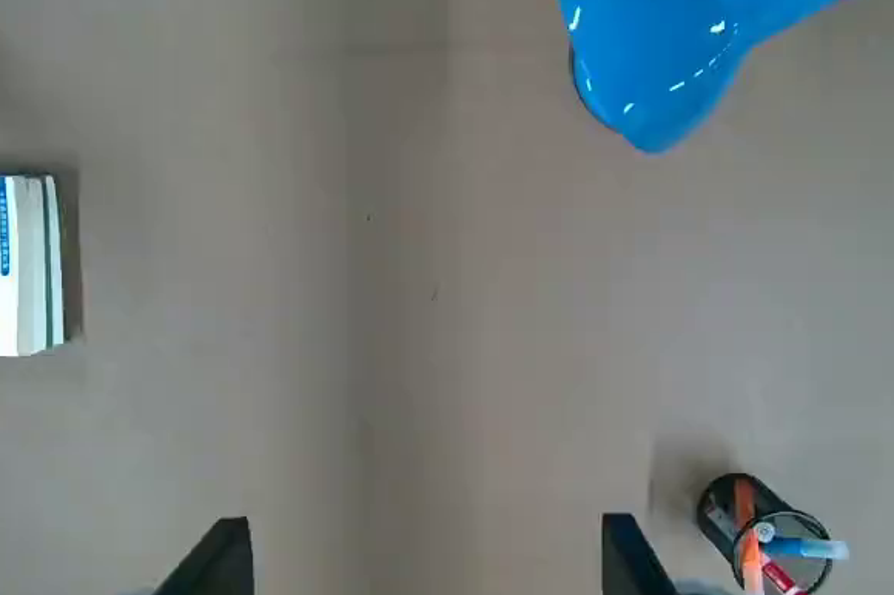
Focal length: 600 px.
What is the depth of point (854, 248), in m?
0.59
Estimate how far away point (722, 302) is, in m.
0.59
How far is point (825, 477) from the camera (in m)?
0.61
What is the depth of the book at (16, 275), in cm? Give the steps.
Real span: about 16.7 cm
Endpoints: (16, 176), (16, 355)
Span in pixels = 355 - 176 = 179 px
Depth = focal length * real span / span in pixels = 600 * 16.7 / 179 = 56.0 cm
